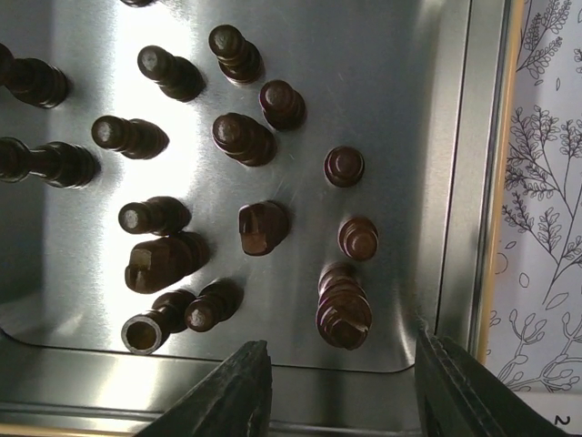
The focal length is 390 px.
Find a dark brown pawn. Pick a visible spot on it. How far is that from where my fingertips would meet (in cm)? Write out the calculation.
Where the fingertips would meet: pixel (351, 361), depth ≈ 9.5 cm
Dark brown pawn: pixel (131, 137), depth ≈ 13.4 cm
Ahead = object depth - fingertip depth = 13.4 - 9.5 = 3.9 cm
Right of the fingertips ≈ -7.5 cm
Down from the fingertips ≈ -6.3 cm
Straight-line distance = sqrt(ahead^2 + right^2 + down^2) = sqrt(3.9^2 + (-7.5)^2 + (-6.3)^2) = 10.5 cm
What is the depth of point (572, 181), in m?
0.162
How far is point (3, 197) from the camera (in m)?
0.153
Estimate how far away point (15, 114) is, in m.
0.151
